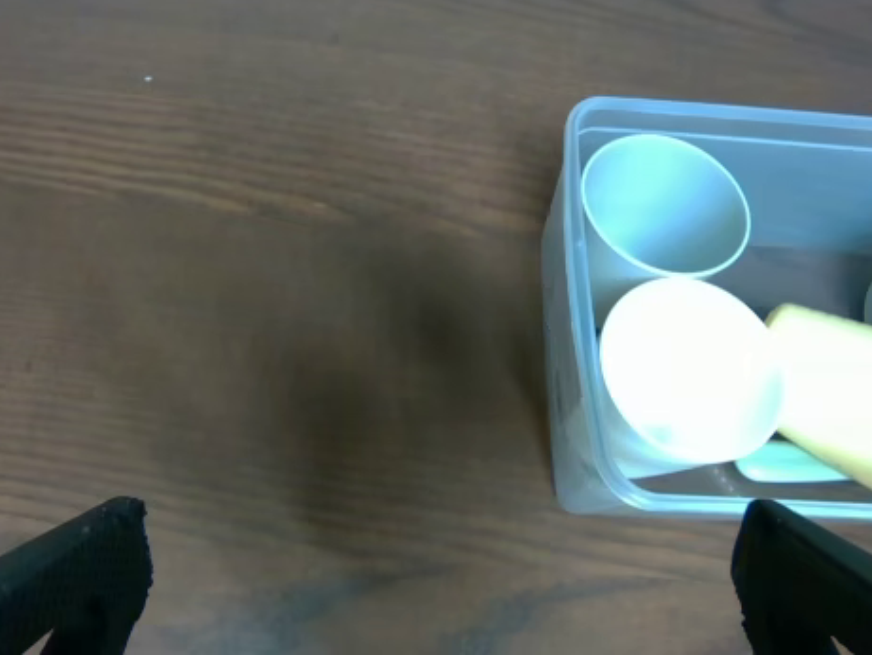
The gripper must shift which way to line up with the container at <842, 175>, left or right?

right

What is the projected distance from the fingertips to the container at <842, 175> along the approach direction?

10.3 inches

